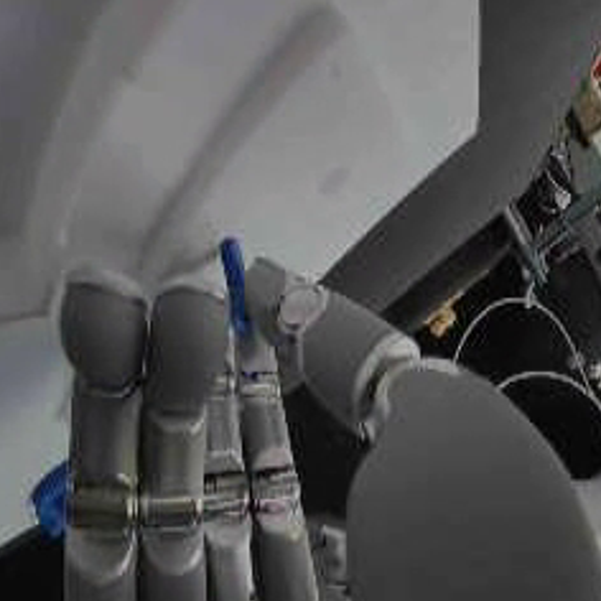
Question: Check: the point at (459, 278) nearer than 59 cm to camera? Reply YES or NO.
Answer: NO

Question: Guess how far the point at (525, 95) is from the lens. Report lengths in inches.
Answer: It's about 7.9 in away.

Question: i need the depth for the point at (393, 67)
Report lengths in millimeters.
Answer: It's 115 mm away.

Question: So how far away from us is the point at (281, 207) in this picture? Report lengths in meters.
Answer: Close to 0.143 m.

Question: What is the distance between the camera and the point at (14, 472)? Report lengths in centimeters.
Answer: Maybe 14.2 cm.

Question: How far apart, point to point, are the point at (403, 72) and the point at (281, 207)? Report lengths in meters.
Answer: Estimated: 0.064 m.

